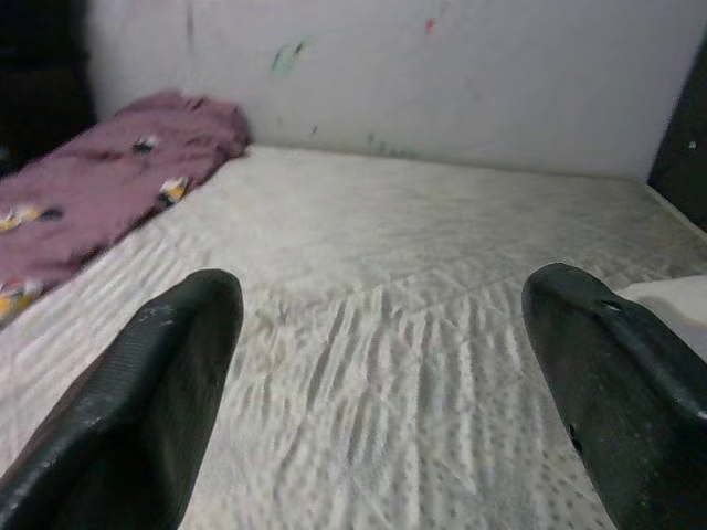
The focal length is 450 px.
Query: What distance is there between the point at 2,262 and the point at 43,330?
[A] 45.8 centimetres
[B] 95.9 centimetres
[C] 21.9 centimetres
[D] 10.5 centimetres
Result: C
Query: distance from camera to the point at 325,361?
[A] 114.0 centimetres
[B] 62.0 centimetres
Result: B
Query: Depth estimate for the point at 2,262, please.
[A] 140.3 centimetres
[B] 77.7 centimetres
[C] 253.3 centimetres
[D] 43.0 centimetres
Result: B
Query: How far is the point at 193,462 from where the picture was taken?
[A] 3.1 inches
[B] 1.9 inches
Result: A
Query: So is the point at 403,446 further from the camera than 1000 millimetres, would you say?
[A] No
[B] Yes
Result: A
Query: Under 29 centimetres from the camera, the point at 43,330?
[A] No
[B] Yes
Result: A
